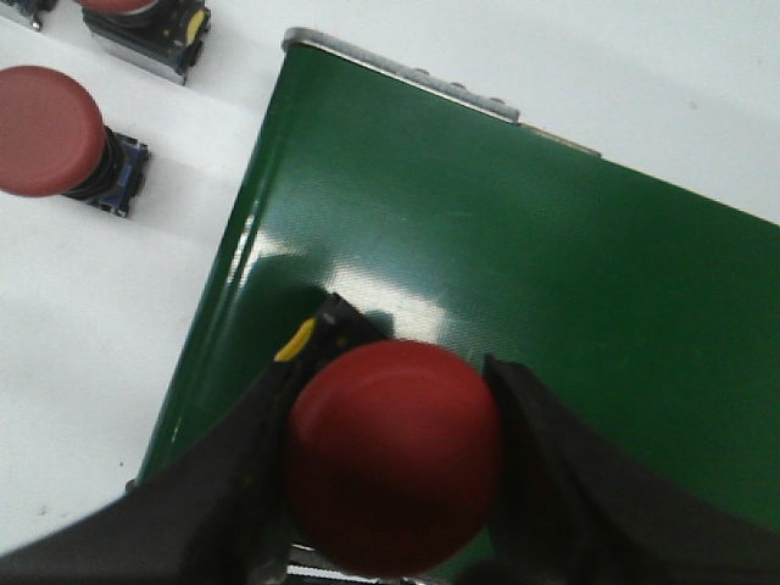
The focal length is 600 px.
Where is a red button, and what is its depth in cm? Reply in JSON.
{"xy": [53, 133], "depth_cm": 17.3}
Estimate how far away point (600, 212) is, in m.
0.21
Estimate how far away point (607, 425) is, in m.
0.21
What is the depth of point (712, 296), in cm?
21.4
